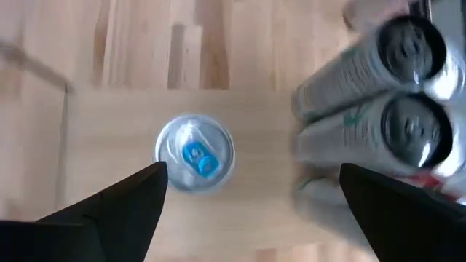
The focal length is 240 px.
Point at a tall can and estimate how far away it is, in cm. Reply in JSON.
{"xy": [390, 62], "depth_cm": 16.2}
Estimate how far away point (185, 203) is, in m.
0.275
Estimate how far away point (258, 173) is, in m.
0.293
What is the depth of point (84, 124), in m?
0.268
